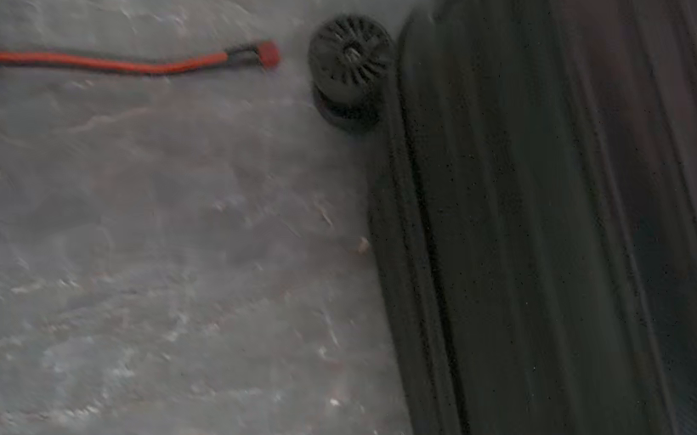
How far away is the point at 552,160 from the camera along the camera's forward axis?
162 mm

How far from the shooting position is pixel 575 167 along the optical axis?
15.5 centimetres

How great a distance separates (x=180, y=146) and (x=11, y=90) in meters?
0.085

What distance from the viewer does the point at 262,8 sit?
38.5 centimetres

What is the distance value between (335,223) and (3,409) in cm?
18.7

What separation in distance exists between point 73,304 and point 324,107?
172 mm

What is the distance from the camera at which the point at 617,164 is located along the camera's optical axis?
6.00 inches

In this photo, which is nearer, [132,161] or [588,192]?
[588,192]

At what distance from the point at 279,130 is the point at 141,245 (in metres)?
0.102

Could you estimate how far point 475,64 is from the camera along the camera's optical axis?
19.8cm

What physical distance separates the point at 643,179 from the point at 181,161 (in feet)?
0.847

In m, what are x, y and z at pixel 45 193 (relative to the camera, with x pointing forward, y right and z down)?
(0.319, -0.153, -0.010)

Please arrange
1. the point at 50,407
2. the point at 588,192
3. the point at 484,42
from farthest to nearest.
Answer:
the point at 50,407
the point at 484,42
the point at 588,192

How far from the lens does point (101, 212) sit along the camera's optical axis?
322 millimetres

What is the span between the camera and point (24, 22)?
0.345 m

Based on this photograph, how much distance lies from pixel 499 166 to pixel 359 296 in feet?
0.563

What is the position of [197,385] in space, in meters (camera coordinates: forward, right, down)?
(0.305, -0.077, 0.084)

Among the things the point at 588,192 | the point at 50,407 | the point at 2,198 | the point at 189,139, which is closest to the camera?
the point at 588,192

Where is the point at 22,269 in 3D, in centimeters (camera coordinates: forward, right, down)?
(30.4, -15.9, 2.6)

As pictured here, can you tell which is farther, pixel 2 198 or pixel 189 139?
pixel 189 139

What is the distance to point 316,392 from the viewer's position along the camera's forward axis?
1.042ft

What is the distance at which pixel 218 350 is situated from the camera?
313 mm
